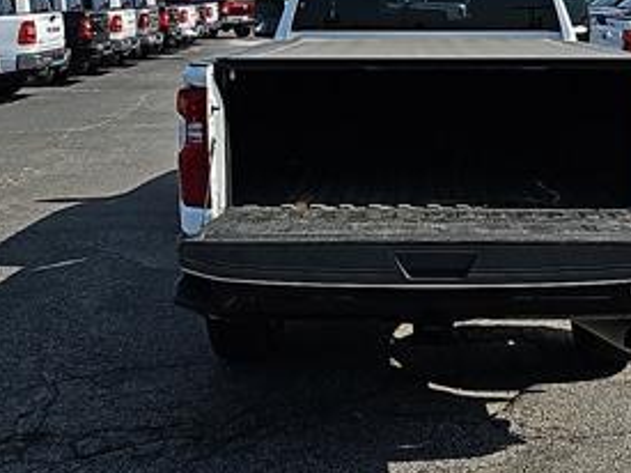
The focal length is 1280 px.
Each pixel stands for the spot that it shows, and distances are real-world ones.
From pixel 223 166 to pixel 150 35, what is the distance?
2845 centimetres

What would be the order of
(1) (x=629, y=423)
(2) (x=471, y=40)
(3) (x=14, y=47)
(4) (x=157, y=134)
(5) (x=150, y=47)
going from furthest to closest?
(5) (x=150, y=47)
(3) (x=14, y=47)
(4) (x=157, y=134)
(2) (x=471, y=40)
(1) (x=629, y=423)

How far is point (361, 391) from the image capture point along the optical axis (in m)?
5.87

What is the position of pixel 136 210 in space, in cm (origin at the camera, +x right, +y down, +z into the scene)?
(-143, -22, 1053)

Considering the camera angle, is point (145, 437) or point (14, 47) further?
point (14, 47)

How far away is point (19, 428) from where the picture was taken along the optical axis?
5563mm

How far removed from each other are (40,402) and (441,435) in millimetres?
1814

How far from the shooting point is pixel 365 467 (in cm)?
501

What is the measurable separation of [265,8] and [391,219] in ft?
16.6

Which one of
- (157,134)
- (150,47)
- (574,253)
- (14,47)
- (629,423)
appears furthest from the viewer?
(150,47)

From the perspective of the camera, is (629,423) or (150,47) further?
(150,47)

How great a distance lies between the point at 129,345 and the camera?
668cm

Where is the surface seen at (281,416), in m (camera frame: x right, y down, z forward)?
(-0.14, 0.76, 5.57)

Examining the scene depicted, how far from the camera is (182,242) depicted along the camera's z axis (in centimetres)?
480

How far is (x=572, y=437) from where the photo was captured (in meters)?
5.24

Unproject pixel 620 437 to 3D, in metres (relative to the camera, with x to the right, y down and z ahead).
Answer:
(1.24, 0.82, 5.21)

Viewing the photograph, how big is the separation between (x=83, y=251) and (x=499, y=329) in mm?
3397

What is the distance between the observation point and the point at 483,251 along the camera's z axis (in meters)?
4.49

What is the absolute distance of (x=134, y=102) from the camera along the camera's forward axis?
20.8 m

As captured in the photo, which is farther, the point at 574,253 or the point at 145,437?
the point at 145,437

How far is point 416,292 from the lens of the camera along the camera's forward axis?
14.9 feet

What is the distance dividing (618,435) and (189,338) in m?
2.43

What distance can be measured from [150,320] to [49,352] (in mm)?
683
